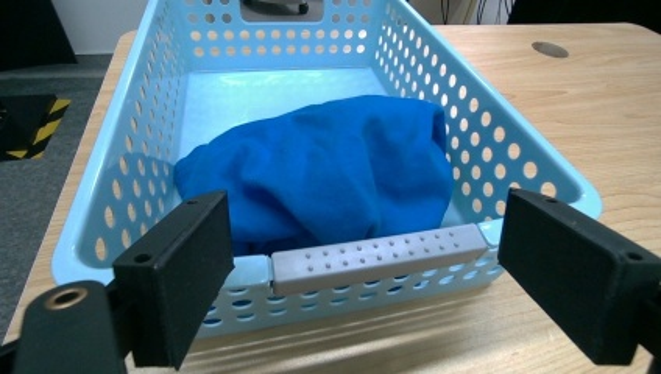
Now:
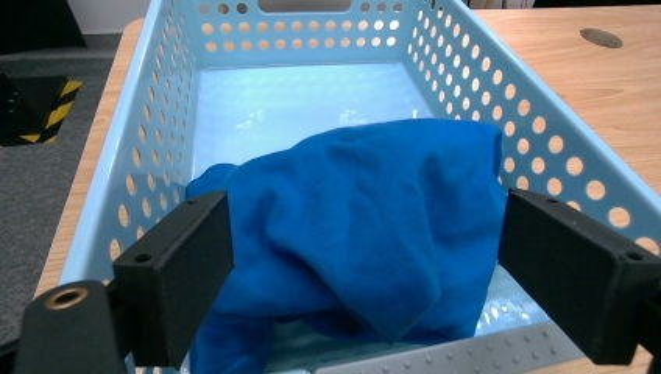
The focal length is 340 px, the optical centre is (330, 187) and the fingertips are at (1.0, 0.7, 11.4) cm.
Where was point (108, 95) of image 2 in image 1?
[103, 94]
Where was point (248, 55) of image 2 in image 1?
[232, 60]
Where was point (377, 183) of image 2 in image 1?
[330, 138]
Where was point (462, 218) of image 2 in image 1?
[405, 174]
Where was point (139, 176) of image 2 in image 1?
[131, 159]
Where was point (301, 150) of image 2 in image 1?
[272, 120]
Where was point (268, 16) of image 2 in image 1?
[250, 25]
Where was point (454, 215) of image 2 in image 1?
[398, 171]
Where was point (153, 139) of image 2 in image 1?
[144, 131]
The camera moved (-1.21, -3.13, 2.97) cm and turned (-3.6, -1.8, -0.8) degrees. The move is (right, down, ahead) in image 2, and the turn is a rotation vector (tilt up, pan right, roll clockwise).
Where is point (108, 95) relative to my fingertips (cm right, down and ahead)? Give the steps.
Match in image 1: (103, 94)
Lens distortion: small
With the camera's turn undone = (103, 94) rotated by (3.6, 1.8, 0.8) degrees = (115, 70)
Parallax in y = 70 - 95 = -25 px
Pixels from centre = 70 - 187 = -117 px
Depth = (focal length · move down - pixels from centre · move ahead) / parallax = (340 · (-3.13) - (-117) · 2.97) / (-25) = (-1064.2 - (-347.49)) / (-25) = -716.71 / (-25) = 28.7 cm
Right of the camera ≈ -19.0 cm
Down from the camera ≈ -7.9 cm
Offset = (right, down, depth) - fingertips = (-19.0, -7.9, 28.7) - (1.0, 0.7, 11.4) = (-20.0, -8.6, 17.3) cm
Would closing now pinch that exact spot? no
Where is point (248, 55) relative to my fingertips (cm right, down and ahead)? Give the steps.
Match in image 1: (232, 60)
Lens distortion: small
With the camera's turn undone = (232, 60) rotated by (3.6, 1.8, 0.8) degrees = (243, 35)
Parallax in y = 35 - 55 = -20 px
Pixels from centre = 35 - 187 = -152 px
Depth = (focal length · move down - pixels from centre · move ahead) / parallax = (340 · (-3.13) - (-152) · 2.97) / (-20) = (-1064.2 - (-451.44)) / (-20) = -612.76 / (-20) = 30.6 cm
Right of the camera = (x - centre x) · depth / focal length = (248 - 330) · 30.6 / 340 = -7.4 cm
Down from the camera = (y - centre y) · depth / focal length = (55 - 187) · 30.6 / 340 = -11.9 cm
Offset = (right, down, depth) - fingertips = (-7.4, -11.9, 30.6) - (1.0, 0.7, 11.4) = (-8.4, -12.6, 19.2) cm
Would closing now pinch that exact spot? no
